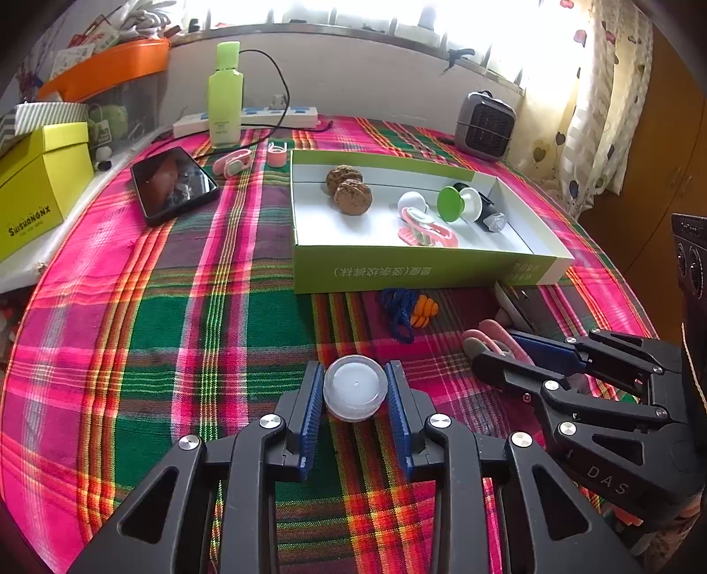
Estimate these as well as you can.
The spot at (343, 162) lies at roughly 237 mm from the camera.
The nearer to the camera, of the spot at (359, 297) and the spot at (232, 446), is the spot at (232, 446).
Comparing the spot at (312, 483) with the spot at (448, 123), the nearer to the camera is the spot at (312, 483).
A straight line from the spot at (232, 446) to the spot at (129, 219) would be 240 mm long.
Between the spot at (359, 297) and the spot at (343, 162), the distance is 149 mm.
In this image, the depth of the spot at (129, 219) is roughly 183 mm.
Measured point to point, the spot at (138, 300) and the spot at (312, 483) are 148 mm apart.
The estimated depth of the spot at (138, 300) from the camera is 135 mm.
